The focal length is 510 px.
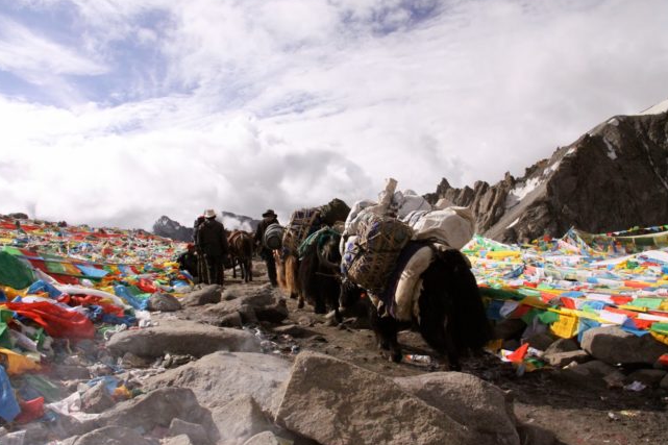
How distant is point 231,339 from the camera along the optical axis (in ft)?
15.9

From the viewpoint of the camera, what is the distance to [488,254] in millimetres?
11669

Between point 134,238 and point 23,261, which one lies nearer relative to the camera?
point 23,261

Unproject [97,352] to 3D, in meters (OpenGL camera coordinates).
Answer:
(-2.15, -1.18, -4.63)

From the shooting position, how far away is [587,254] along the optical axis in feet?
37.2

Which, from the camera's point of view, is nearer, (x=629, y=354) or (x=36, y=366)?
(x=36, y=366)

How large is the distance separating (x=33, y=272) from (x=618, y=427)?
7.31m

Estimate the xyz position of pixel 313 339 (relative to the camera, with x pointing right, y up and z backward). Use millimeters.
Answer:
(-258, -1435, -6281)

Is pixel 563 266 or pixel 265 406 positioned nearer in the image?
pixel 265 406

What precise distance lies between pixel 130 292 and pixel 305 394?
637 centimetres

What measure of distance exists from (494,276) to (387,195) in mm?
3329

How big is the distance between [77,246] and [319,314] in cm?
1226

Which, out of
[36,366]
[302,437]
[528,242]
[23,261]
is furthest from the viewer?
[528,242]

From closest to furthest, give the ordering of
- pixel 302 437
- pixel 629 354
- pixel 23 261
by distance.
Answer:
pixel 302 437, pixel 629 354, pixel 23 261

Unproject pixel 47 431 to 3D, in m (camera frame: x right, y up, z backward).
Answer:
(-1.58, -1.15, -2.79)

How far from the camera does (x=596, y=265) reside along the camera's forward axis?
9.42 metres

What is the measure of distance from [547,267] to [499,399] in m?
6.53

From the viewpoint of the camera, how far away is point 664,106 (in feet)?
85.7

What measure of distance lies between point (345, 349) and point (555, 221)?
20.0 meters

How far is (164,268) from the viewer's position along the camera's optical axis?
46.2 feet

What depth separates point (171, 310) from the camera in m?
7.23

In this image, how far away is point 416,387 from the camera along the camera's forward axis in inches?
121

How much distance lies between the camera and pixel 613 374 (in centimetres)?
449
